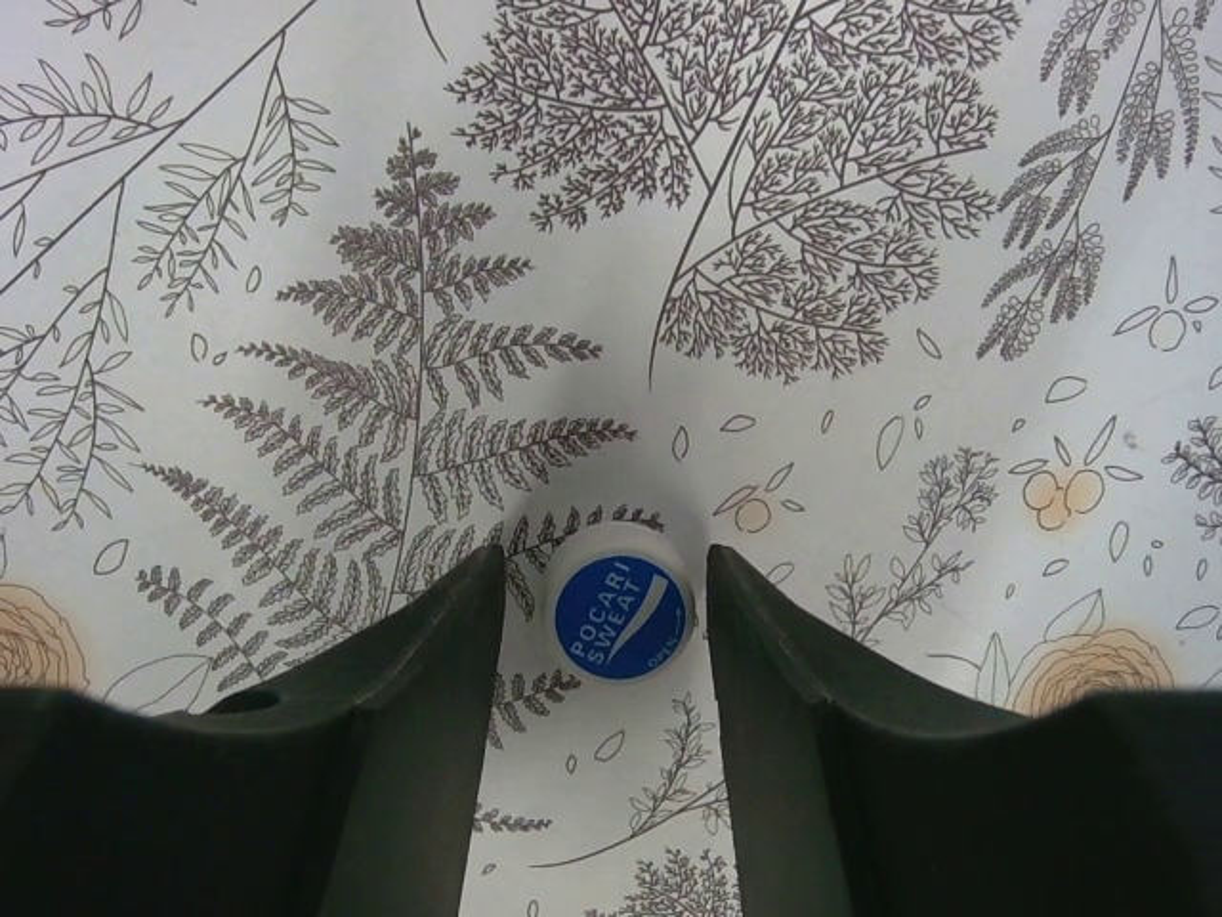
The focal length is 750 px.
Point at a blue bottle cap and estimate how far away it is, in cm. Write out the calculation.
Location: (621, 602)
Edge pixels: (599, 526), (635, 679)
Span in the image = sqrt((635 - 599)^2 + (679 - 526)^2) = 157 px
Physical span: about 3.0 cm
Distance from the camera = focal length * physical span / span in the image = 750 * 3.0 / 157 = 14.3 cm
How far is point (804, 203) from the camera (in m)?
0.145
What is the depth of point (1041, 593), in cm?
16.2
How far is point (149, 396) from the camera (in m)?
0.144
